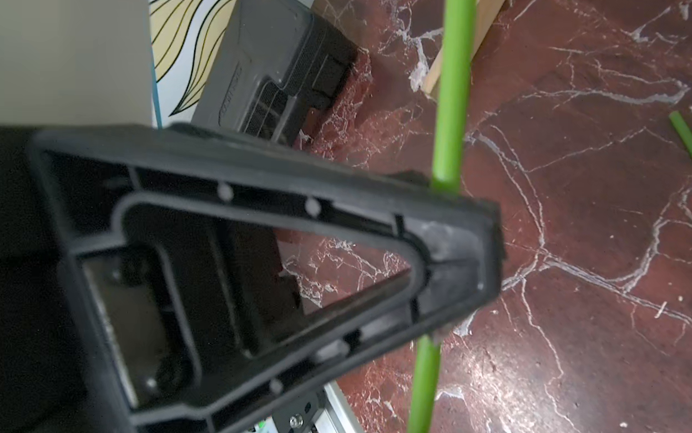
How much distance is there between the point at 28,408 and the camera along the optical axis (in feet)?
0.240

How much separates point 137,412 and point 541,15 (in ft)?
1.007

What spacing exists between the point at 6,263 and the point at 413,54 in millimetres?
334

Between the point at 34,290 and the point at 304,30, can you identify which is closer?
the point at 34,290

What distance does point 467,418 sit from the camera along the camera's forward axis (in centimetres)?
24.2

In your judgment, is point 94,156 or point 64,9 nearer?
point 94,156

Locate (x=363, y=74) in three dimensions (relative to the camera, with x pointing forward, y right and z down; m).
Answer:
(0.394, 0.020, -0.131)

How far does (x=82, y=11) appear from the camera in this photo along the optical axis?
0.096m

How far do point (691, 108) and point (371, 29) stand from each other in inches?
11.35

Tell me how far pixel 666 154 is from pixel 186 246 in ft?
0.780

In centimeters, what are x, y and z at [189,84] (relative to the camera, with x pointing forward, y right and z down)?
(55.1, -20.6, -16.2)

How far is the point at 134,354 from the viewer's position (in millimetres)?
75

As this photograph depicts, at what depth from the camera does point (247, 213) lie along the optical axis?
68mm

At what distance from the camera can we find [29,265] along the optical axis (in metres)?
0.074

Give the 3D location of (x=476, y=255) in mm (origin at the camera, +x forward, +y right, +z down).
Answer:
(64, 23, 7)

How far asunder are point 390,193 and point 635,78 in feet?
0.751

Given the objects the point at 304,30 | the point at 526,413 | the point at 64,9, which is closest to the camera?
the point at 64,9

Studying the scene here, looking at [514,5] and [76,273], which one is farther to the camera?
[514,5]

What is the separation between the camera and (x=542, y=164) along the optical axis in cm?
24.0

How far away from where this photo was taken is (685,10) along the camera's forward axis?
198 millimetres

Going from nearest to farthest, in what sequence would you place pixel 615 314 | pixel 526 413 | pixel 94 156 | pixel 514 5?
pixel 94 156
pixel 615 314
pixel 526 413
pixel 514 5

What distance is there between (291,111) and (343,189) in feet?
1.169

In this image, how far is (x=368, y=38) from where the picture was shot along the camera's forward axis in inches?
15.69
